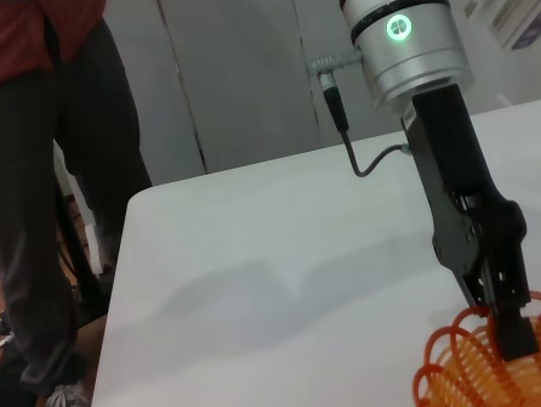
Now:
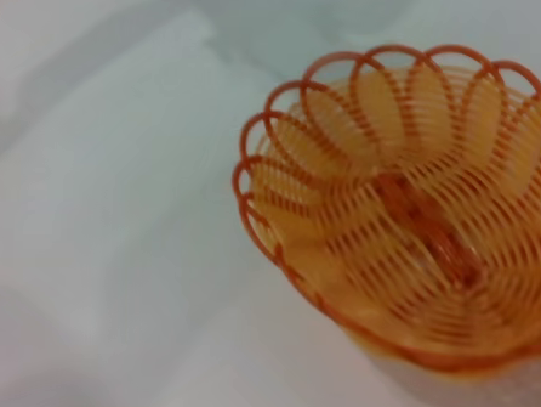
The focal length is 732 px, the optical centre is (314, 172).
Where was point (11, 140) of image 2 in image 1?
[232, 325]
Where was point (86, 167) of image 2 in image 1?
[295, 377]
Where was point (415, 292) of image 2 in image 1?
out of view
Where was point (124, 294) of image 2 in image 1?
out of view
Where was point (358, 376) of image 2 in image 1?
out of view
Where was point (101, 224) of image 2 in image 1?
out of view
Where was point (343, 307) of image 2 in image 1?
out of view
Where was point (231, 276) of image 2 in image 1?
out of view
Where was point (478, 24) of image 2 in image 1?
out of view
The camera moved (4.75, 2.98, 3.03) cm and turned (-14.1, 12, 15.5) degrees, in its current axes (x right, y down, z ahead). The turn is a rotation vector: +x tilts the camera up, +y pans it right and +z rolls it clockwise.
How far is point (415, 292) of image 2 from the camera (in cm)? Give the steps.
Match in image 1: out of view, so can't triangulate
Depth ≈ 29.4 cm
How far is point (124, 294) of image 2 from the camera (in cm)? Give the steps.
Match in image 1: out of view, so can't triangulate
Depth ≈ 36.4 cm
